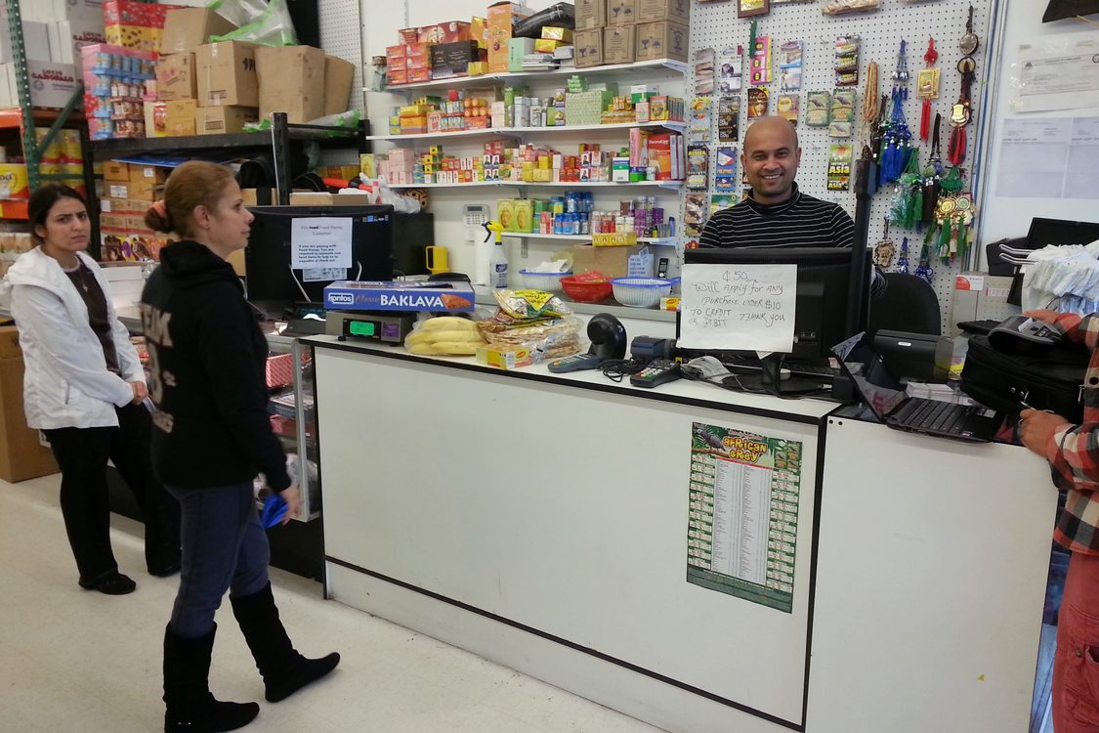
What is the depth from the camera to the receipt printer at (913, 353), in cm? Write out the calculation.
Edge pixels: (872, 345), (953, 353)
Physical size across the view ≈ 21.1 cm
Size in pixels = √((953 − 872)² + (353 − 345)²) = 81 px
Focal length ≈ 840 px
Distance = focal length × physical size / size in pixels = 840 × 21.1 / 81 = 218.8 cm
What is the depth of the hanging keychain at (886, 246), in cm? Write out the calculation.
Edge pixels: (889, 220), (875, 264)
Physical size across the view ≈ 21.1 cm
Size in pixels = √((889 − 875)² + (264 − 220)²) = 46 px
Distance = focal length × physical size / size in pixels = 840 × 21.1 / 46 = 385.3 cm
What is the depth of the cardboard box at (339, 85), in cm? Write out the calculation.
Edge pixels: (336, 56), (335, 114)
Physical size across the view ≈ 38.1 cm
Size in pixels = √((336 − 335)² + (114 − 56)²) = 58 px
Distance = focal length × physical size / size in pixels = 840 × 38.1 / 58 = 551.8 cm
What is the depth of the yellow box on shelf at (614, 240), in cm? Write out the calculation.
Edge pixels: (591, 240), (637, 239)
Physical size across the view ≈ 24.2 cm
Size in pixels = √((637 − 591)² + (240 − 239)²) = 46 px
Distance = focal length × physical size / size in pixels = 840 × 24.2 / 46 = 441.9 cm
